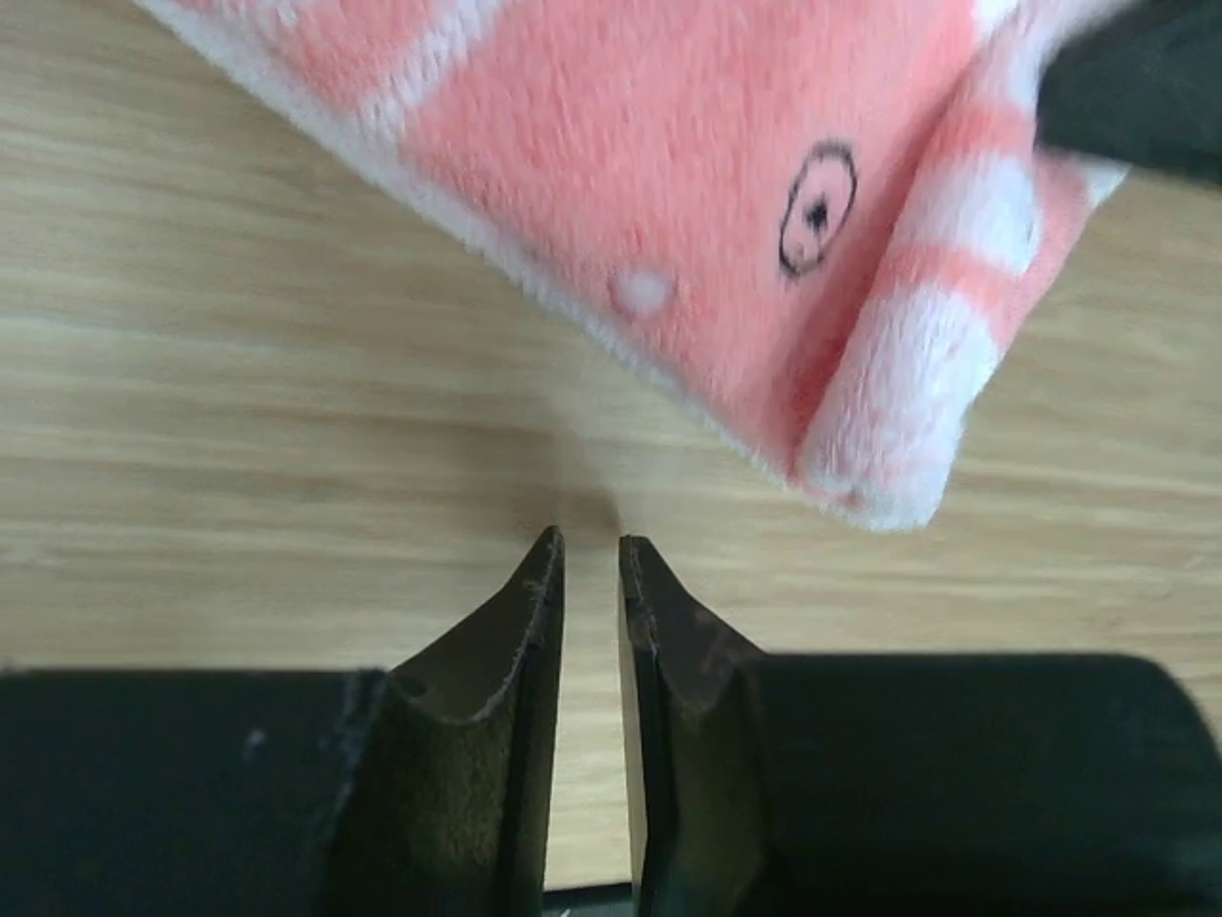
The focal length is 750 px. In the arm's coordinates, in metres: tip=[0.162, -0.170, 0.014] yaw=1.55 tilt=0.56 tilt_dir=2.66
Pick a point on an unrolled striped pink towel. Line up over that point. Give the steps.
Unrolled striped pink towel: pixel (795, 205)
Where the gripper would land: (588, 541)
Offset right in the picture ≈ 0.025 m
Offset up in the picture ≈ 0.067 m
Picture right, in the arm's axes = (cos(yaw), sin(yaw)) = (cos(1.55), sin(1.55)) = (0.021, 1.000)
Picture up, in the arm's axes = (-sin(yaw), cos(yaw)) = (-1.000, 0.021)
Move = offset right × picture right + offset up × picture up = 0.025 × (0.021, 1.000) + 0.067 × (-1.000, 0.021) = (-0.066, 0.026) m
Target = tip + move = (0.162, -0.170) + (-0.066, 0.026) = (0.096, -0.144) m
Distance to move = √((-0.066)² + 0.026²) = 0.071 m
Lined up before moving (within 0.02 m)? 0.071 ≥ 0.02, so no
